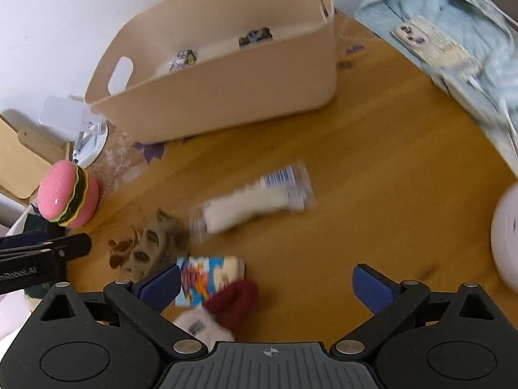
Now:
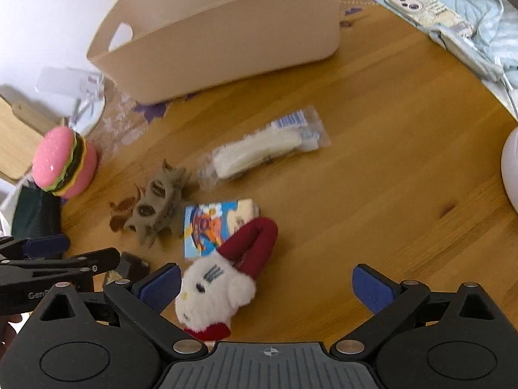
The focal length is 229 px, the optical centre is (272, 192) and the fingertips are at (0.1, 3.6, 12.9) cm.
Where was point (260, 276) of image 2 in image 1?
[238, 331]
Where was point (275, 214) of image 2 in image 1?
[260, 271]
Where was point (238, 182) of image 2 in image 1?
[227, 237]
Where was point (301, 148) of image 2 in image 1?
[287, 208]
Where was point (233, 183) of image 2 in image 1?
[222, 237]
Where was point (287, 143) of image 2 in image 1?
[273, 203]
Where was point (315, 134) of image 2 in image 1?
[302, 194]
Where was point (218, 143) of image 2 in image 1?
[209, 196]
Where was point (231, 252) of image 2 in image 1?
[216, 305]
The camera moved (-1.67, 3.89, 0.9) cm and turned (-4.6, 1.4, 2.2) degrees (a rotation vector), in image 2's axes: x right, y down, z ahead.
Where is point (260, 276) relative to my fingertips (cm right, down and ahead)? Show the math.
In image 1: (238, 331)
Lens distortion: too large to triangulate
Estimated depth: about 19.8 cm
Right of the camera: about -1.2 cm
Down from the camera: about 7.6 cm
From the fingertips = (right, down, depth) - fingertips = (-1.2, 7.6, 19.8) - (0.1, 3.6, 12.9) = (-1.3, 4.0, 6.9) cm
Between the fingers? no
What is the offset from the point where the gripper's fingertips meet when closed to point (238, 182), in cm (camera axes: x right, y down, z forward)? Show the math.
In image 1: (227, 237)
Lens distortion: small
With the camera's turn undone = (227, 237) rotated by (4.6, -1.4, -2.2) degrees = (223, 220)
Disparity in y = 220 - 182 = 38 px
Pixels from centre = 220 - 192 = 28 px
Depth = (focal length * move down - pixels from centre * move ahead) / disparity = (229 * 3.89 - 28 * 0.9) / 38 = (890.81 - 25.2) / 38 = 865.61 / 38 = 22.8 cm
Right of the camera = (x - centre x) * depth / focal length = (238 - 272) * 22.8 / 229 = -3.4 cm
Down from the camera = (y - centre y) * depth / focal length = (182 - 192) * 22.8 / 229 = -1.0 cm
From the fingertips = (right, down, depth) - fingertips = (-3.4, -1.0, 22.8) - (0.1, 3.6, 12.9) = (-3.5, -4.6, 9.9) cm
Between the fingers? no
